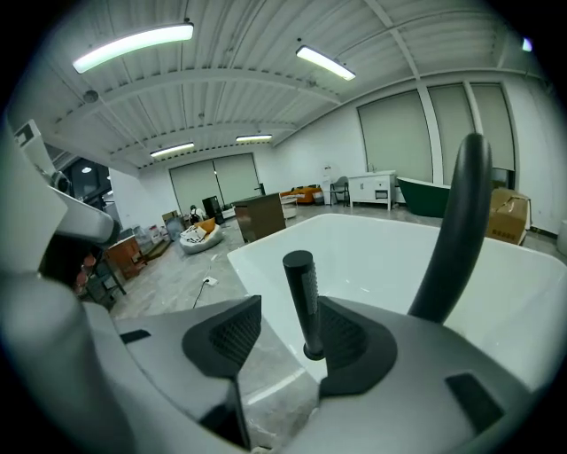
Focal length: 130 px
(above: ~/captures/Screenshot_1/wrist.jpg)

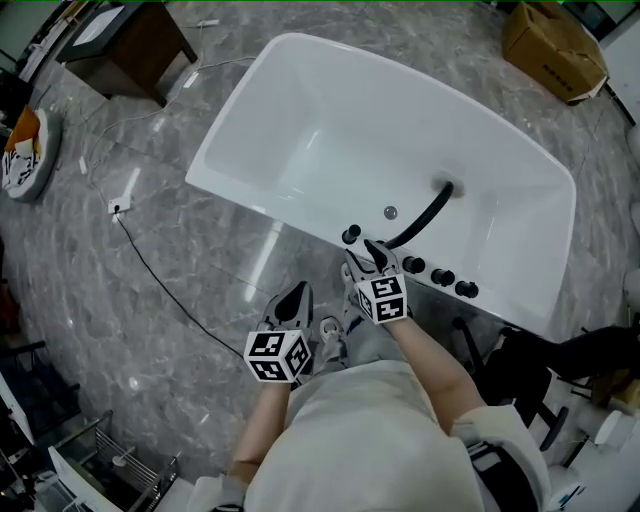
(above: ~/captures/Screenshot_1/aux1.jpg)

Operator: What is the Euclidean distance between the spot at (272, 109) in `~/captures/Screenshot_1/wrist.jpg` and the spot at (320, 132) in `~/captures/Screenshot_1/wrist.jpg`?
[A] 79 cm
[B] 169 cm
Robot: [B]
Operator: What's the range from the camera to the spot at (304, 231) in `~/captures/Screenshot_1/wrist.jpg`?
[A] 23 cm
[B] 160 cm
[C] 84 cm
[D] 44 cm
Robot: [C]
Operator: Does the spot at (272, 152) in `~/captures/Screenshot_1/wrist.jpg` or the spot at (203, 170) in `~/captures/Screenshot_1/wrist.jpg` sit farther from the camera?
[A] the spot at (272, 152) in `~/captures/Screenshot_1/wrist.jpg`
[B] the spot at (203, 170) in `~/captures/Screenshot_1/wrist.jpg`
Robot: [A]
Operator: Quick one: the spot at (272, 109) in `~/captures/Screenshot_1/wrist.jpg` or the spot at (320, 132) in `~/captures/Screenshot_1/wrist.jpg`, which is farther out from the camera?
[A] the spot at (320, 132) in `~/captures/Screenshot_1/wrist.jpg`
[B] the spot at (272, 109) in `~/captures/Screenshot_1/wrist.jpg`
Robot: [A]
